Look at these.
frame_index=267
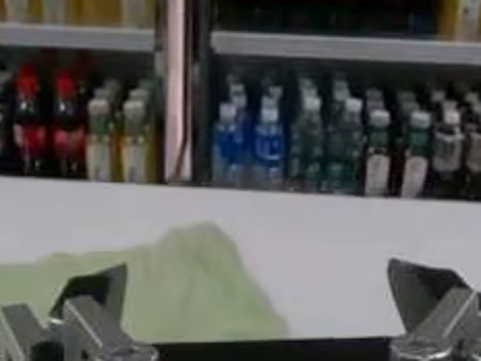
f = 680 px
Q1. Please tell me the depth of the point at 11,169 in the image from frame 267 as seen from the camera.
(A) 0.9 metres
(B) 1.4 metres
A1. B

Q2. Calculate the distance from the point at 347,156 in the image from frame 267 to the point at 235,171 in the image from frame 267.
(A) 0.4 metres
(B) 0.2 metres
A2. B

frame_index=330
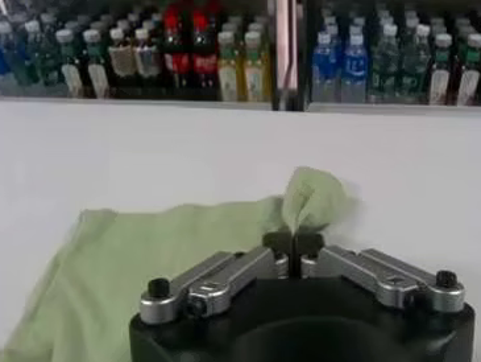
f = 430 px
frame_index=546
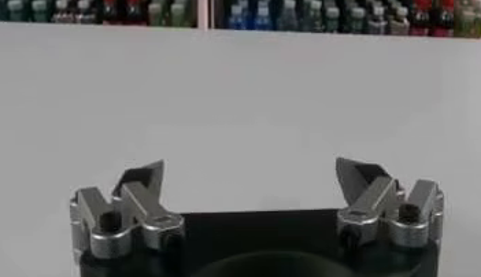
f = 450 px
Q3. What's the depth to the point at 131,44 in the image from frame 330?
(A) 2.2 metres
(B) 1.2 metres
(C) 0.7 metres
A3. B

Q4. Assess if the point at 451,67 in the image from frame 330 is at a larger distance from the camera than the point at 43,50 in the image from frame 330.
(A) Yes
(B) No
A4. B

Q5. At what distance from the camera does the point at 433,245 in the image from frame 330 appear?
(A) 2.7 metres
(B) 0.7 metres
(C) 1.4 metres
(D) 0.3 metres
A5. D

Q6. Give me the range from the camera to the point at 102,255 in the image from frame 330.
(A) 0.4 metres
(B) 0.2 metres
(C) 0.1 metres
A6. A

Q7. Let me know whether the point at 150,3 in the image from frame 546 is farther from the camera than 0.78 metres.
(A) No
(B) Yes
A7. B

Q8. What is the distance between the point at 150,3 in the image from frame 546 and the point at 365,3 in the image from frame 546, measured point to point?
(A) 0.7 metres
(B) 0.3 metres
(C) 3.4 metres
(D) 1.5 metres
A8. A

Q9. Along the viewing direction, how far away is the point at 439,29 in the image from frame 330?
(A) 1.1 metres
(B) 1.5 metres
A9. A

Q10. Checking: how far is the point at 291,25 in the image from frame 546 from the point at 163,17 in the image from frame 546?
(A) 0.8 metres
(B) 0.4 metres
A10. B

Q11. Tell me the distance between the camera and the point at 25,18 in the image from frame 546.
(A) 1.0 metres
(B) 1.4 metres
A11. B

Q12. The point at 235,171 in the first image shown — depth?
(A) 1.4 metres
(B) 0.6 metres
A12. A

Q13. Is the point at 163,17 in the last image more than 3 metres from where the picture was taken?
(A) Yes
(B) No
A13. B

